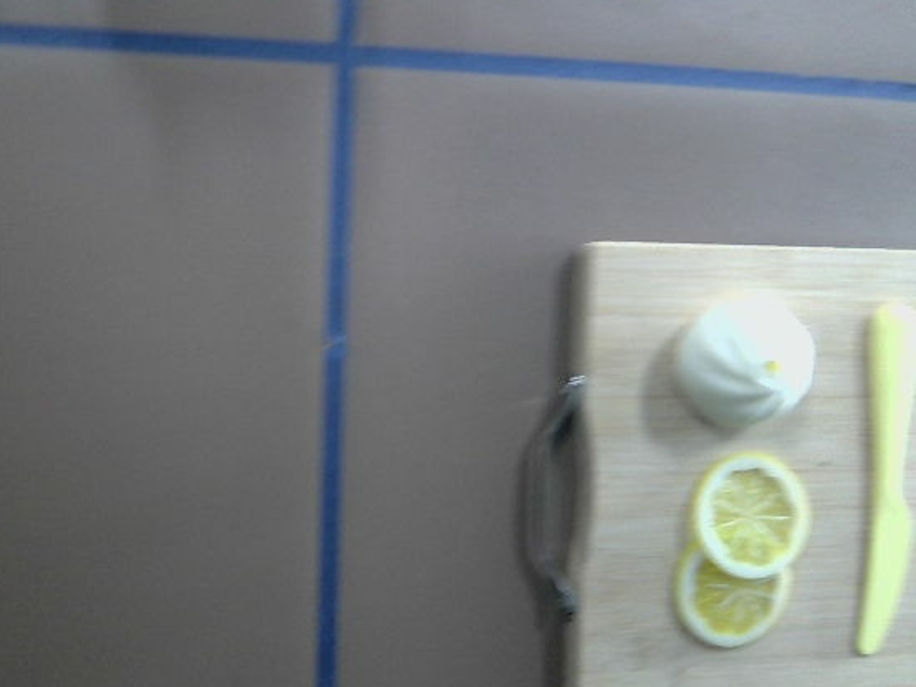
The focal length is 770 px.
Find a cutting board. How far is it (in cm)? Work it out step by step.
Position in the image: (641, 679)
Endpoints: (578, 492), (865, 492)
Span in the image = 865 - 578 = 287 px
Physical span ≈ 14.6 cm
Depth = focal length × physical span / span in the image = 770 × 14.6 / 287 = 39.2 cm
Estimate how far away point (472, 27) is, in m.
0.368
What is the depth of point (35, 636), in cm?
34.4
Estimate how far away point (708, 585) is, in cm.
36.6
